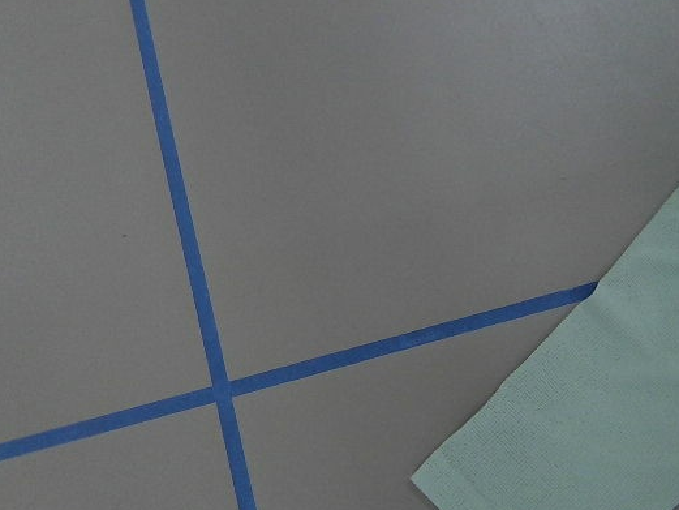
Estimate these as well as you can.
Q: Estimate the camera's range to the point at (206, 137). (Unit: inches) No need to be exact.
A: The point at (206, 137) sits 16 inches from the camera.
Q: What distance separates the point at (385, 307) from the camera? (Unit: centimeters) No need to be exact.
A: The point at (385, 307) sits 39 centimeters from the camera.
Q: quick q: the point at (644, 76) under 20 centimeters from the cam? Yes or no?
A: no
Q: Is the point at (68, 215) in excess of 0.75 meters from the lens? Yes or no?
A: no
